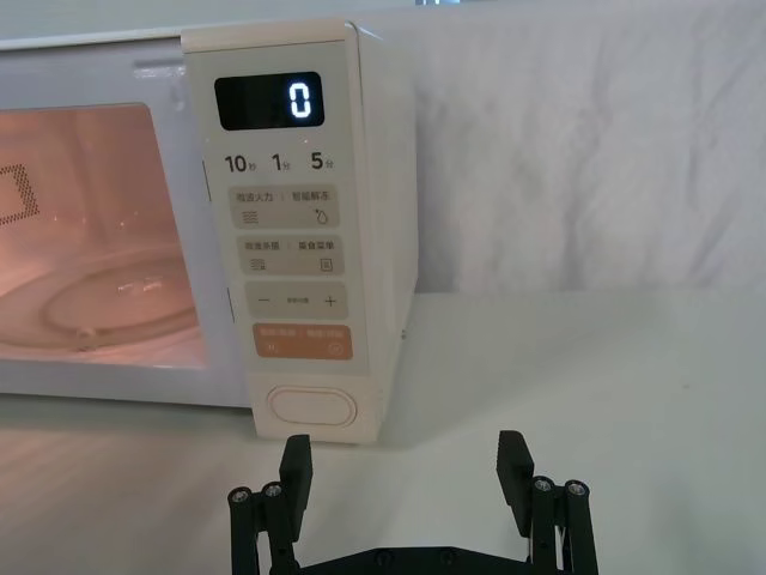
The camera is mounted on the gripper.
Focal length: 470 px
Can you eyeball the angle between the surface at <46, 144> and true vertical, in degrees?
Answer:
1°.
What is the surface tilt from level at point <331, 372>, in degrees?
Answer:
89°.
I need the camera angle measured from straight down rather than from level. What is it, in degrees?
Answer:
66°.
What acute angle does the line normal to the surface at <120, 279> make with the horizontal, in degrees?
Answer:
89°.
